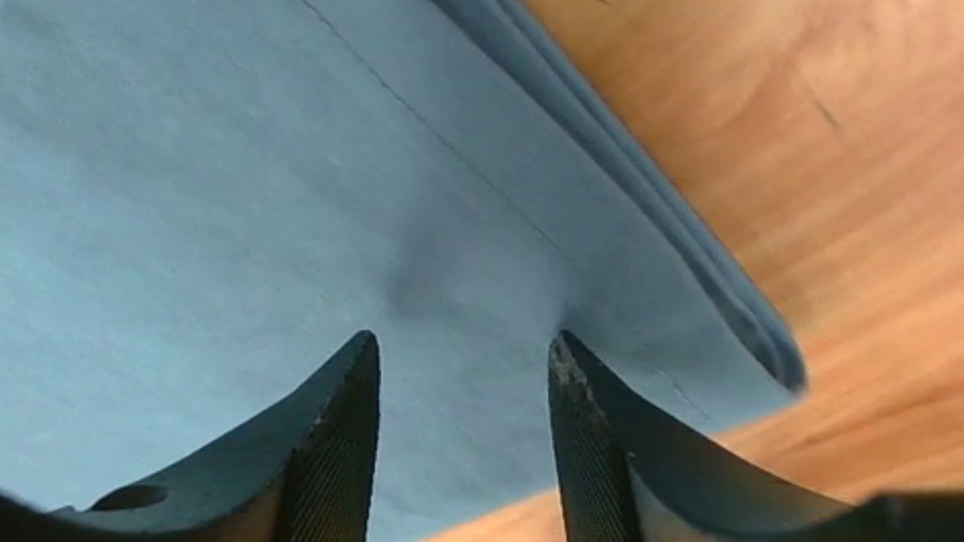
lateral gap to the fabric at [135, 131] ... 59 millimetres left
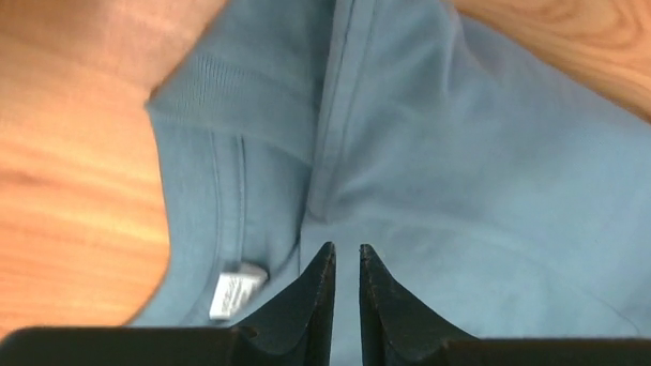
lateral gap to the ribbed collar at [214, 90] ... 42 millimetres left
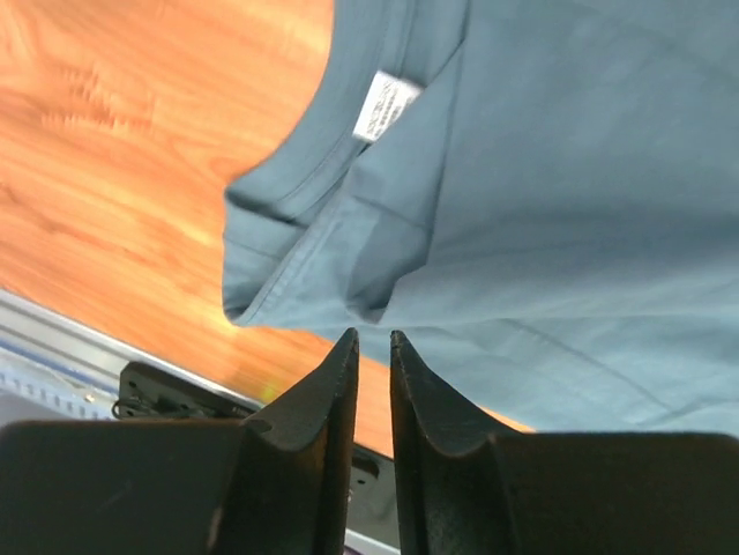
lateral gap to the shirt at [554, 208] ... 73 millimetres right
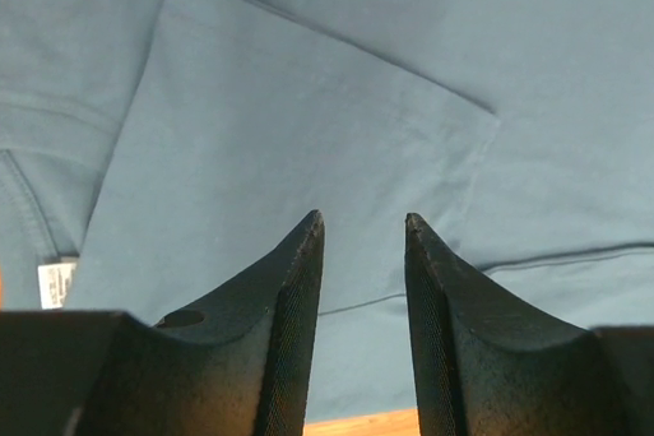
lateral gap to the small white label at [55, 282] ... 159 millimetres left
